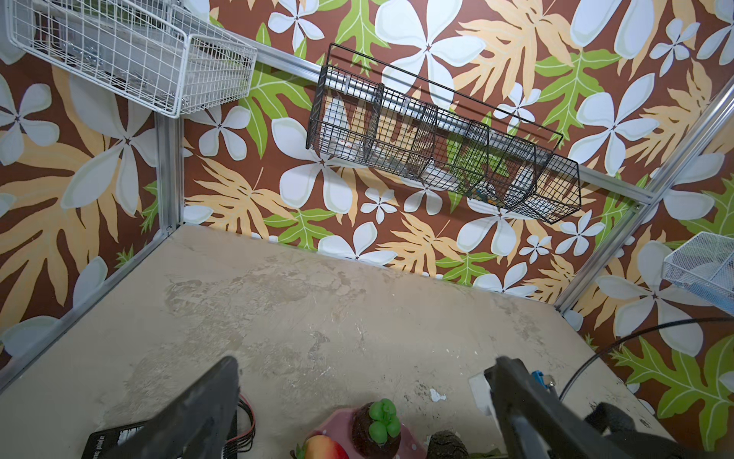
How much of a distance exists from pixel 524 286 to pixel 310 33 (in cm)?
89.9

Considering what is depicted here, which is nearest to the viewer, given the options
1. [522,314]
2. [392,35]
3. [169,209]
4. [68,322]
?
[68,322]

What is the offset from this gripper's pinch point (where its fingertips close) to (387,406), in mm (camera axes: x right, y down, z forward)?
(28, 165, 234)

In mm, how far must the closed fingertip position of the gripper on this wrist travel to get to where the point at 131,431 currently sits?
350

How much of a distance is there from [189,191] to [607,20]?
97.6cm

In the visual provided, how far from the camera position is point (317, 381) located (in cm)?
40.3

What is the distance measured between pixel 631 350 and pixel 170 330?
42.09 inches

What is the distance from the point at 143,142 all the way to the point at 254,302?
1.180ft

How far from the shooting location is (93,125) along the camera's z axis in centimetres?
38.0

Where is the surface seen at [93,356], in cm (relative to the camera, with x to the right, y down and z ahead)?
(-35.9, 16.0, 33.9)

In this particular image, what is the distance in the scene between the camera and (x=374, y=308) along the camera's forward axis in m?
0.578

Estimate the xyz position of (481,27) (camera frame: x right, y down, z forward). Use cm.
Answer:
(23.3, -37.3, 51.4)

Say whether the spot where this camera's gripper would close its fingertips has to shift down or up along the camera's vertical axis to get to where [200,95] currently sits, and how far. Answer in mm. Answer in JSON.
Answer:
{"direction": "up", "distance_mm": 214}

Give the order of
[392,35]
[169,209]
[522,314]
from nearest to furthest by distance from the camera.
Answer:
[392,35] < [169,209] < [522,314]

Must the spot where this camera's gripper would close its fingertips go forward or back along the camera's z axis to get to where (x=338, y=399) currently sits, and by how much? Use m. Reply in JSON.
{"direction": "forward", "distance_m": 0.296}

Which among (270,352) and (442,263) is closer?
(270,352)

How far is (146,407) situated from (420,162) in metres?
0.594

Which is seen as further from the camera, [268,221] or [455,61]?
[268,221]

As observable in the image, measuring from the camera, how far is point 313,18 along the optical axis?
48.8 centimetres

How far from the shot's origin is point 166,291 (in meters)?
0.451

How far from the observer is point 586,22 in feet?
1.718

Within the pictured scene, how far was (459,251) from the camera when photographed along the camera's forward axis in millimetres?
767

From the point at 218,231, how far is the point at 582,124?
0.912 meters

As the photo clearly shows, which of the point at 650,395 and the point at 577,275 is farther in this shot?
the point at 577,275

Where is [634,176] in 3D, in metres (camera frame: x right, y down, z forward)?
(0.725, -0.126, 0.692)

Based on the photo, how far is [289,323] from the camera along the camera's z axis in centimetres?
47.5

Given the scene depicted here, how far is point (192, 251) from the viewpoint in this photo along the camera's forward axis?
547 mm
